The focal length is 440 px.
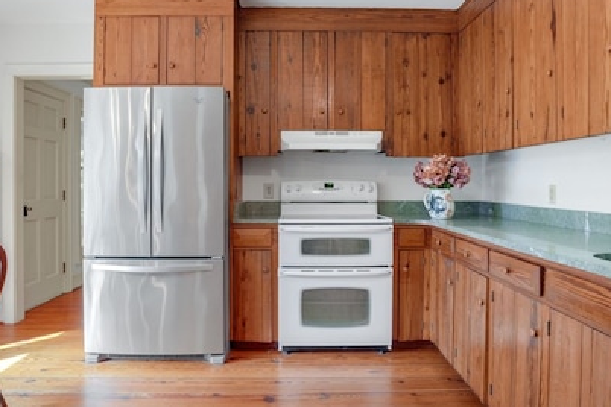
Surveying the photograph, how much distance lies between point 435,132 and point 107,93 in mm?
2254

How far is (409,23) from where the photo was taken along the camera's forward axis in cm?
315

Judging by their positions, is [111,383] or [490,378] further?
[111,383]

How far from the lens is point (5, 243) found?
11.3ft

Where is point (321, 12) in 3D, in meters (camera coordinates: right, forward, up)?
(0.11, 3.09, 1.37)

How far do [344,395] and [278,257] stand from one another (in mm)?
926

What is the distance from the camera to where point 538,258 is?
5.31 feet

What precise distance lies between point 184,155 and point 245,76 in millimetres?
815

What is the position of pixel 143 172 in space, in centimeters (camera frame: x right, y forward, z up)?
(-100, 269, 20)

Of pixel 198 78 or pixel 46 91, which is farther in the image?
pixel 46 91

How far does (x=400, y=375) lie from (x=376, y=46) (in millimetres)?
2206

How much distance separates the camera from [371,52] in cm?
315

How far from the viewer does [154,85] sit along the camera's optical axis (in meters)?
2.85

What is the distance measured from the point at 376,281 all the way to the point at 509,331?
43.8 inches

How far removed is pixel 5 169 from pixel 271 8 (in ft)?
7.96

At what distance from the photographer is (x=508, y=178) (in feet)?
10.0

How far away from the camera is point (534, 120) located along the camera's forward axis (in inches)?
87.9

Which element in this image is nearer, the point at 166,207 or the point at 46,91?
the point at 166,207

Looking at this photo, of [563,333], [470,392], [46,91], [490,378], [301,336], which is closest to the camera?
[563,333]

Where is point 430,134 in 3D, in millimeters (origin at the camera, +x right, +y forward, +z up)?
(918, 3228, 515)

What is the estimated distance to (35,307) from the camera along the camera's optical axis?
13.0ft

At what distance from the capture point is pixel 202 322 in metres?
2.76

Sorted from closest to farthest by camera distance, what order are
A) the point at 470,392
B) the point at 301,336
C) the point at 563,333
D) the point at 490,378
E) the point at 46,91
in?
the point at 563,333
the point at 490,378
the point at 470,392
the point at 301,336
the point at 46,91
